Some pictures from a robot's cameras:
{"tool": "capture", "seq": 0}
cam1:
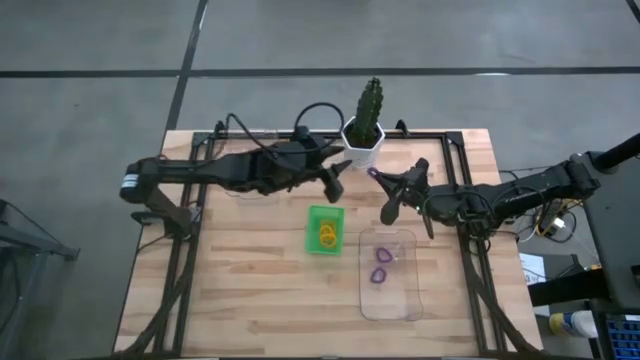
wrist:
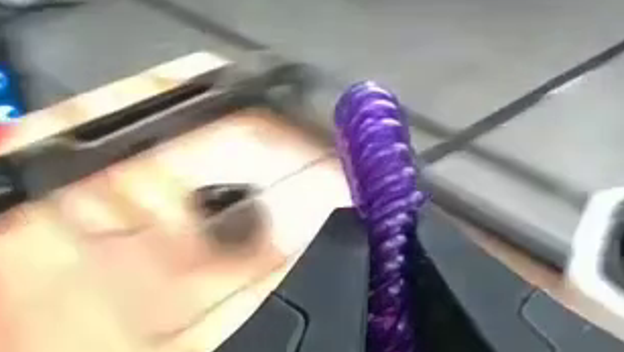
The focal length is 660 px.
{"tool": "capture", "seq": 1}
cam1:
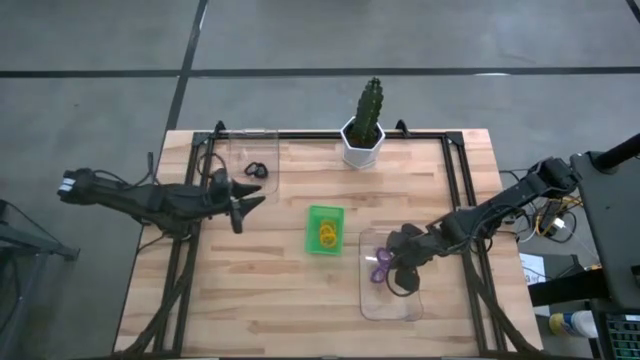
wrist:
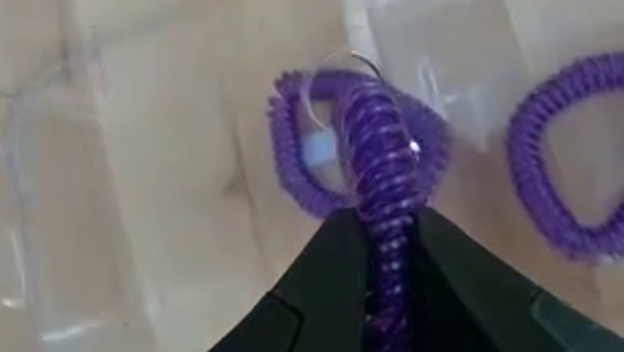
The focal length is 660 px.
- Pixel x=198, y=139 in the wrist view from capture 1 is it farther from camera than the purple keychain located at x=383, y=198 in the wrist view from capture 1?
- yes
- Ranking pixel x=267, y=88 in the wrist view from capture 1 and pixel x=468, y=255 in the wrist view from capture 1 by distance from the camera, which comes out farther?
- The more distant is pixel x=267, y=88 in the wrist view from capture 1.
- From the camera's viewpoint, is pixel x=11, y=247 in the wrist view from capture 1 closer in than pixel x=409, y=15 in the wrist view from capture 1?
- no
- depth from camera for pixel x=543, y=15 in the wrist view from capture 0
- Around 3.228 m.
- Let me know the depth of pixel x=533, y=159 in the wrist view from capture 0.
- I'd say 2.185 m.
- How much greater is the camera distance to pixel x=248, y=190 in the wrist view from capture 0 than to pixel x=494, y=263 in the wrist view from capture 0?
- Around 0.494 m deeper.
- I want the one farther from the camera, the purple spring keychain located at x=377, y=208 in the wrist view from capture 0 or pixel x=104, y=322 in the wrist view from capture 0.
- Pixel x=104, y=322 in the wrist view from capture 0 sits farther back.
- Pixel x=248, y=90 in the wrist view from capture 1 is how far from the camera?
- Around 0.207 m.
